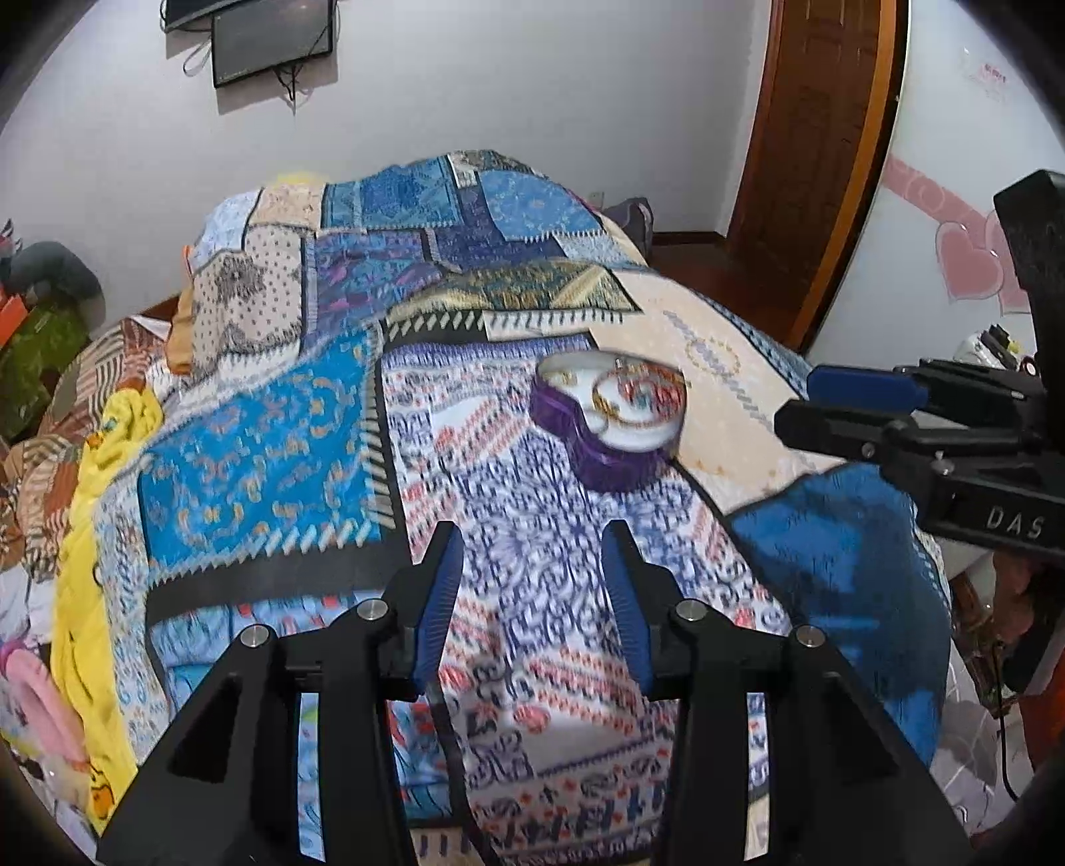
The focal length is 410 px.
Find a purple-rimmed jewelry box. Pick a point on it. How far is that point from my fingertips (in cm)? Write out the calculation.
Where the fingertips would meet: at (532, 536), depth ≈ 13.1 cm
Purple-rimmed jewelry box: at (623, 464), depth ≈ 20.6 cm
Ahead = object depth − fingertip depth = 20.6 − 13.1 = 7.5 cm
Right of the fingertips ≈ 4.6 cm
Down from the fingertips ≈ -1.7 cm
Total distance = √(ahead² + right² + down²) = √(7.5² + 4.6² + (-1.7)²) = 9.0 cm
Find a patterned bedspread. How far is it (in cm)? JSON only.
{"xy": [375, 323], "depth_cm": 32.2}
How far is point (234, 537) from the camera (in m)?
0.182
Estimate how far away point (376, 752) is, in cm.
4.3
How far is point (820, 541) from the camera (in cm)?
17.8
